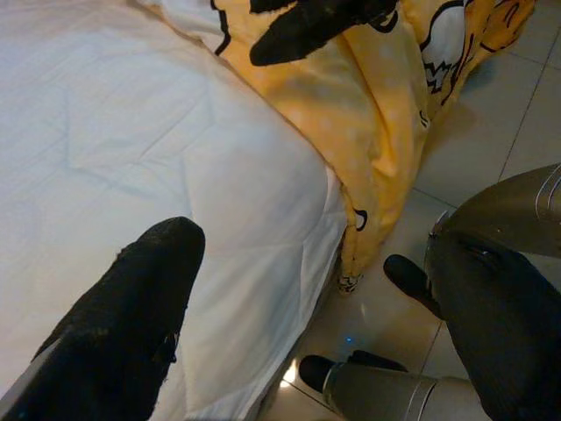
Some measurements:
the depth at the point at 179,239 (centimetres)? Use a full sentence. Relative to the camera, the point at 179,239 sits at a depth of 8.7 centimetres.
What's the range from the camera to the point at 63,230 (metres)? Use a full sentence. The point at 63,230 lies at roughly 0.259 metres from the camera.
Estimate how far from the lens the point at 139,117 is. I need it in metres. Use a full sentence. The range from the camera to the point at 139,117 is 0.288 metres.
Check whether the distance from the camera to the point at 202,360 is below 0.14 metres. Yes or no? No
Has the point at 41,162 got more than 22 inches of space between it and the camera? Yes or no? No
